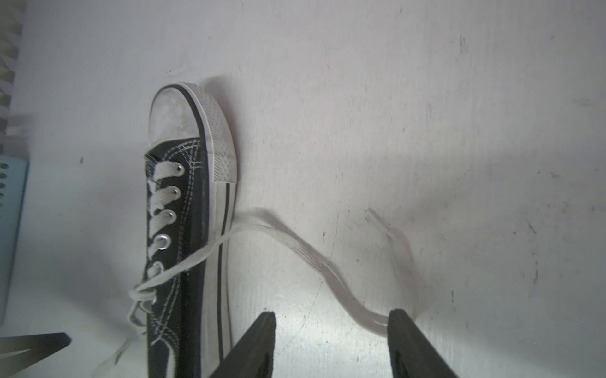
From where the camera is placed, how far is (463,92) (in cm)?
12.3

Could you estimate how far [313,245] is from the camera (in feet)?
0.489

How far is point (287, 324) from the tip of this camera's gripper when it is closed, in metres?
0.071

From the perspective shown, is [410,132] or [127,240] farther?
[127,240]

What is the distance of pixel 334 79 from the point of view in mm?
155

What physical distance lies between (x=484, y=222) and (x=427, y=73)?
88 millimetres

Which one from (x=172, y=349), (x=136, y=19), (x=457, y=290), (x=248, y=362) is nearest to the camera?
(x=248, y=362)

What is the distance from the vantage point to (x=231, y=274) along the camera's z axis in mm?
174

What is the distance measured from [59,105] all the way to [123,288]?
31.1 cm

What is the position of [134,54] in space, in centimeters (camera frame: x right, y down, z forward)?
(-22.0, -16.3, 26.4)

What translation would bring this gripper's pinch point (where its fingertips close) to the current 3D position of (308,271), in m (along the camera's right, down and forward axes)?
(-0.007, -0.001, 0.054)

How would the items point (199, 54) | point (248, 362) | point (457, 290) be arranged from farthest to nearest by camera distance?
point (199, 54), point (457, 290), point (248, 362)

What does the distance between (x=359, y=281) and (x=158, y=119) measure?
0.656ft

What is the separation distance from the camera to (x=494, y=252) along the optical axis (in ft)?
0.363

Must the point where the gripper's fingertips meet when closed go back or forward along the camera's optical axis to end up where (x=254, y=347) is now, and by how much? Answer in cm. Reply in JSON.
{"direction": "back", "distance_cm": 2.5}

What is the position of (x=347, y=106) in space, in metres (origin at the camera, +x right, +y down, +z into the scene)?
(0.026, -0.057, 0.149)

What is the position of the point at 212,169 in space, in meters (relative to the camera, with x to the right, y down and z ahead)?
(-0.074, -0.017, 0.159)

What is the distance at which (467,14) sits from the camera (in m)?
0.127

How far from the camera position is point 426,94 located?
0.428 feet

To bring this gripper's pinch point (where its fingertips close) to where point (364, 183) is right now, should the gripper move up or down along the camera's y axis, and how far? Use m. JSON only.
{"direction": "up", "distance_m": 0.058}

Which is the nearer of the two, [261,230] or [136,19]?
[261,230]

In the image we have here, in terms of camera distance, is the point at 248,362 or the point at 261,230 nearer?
the point at 248,362

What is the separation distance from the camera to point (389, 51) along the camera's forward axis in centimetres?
14.2

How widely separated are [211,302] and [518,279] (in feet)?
0.627

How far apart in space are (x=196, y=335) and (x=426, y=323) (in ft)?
0.501

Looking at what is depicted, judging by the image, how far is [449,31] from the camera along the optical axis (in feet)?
0.424
